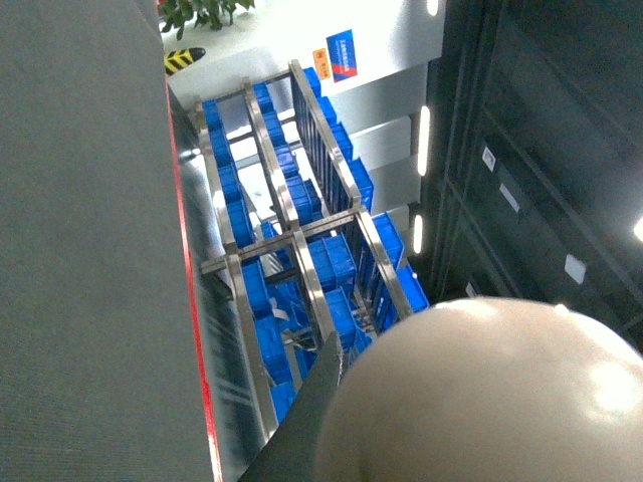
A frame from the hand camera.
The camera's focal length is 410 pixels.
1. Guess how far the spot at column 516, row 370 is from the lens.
Estimated at 7.4 centimetres.
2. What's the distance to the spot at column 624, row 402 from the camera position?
6.7 centimetres, roughly.
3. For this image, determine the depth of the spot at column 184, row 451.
The spot at column 184, row 451 sits about 51.6 centimetres away.
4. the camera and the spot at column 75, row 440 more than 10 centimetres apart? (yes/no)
yes
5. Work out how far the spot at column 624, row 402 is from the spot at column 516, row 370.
1.7 centimetres
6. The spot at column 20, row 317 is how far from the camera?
32.0 centimetres or so.
